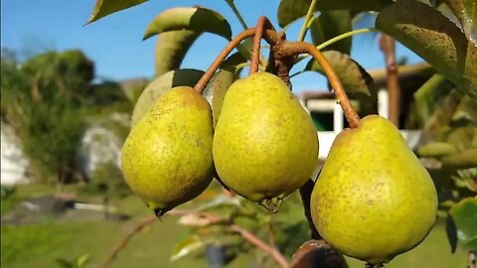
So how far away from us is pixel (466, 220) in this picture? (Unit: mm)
Roughly 793 mm from the viewpoint.
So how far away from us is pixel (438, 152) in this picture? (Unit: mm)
Roughly 1087 mm from the viewpoint.
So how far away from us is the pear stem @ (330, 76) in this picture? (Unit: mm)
Roughly 557 mm from the viewpoint.
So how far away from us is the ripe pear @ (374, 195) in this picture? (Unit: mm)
Roughly 522 mm from the viewpoint.
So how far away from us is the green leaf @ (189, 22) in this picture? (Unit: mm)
Roughly 745 mm from the viewpoint.
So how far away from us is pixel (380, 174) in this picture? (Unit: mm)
Roughly 533 mm from the viewpoint.
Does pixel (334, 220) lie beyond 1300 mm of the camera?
No.
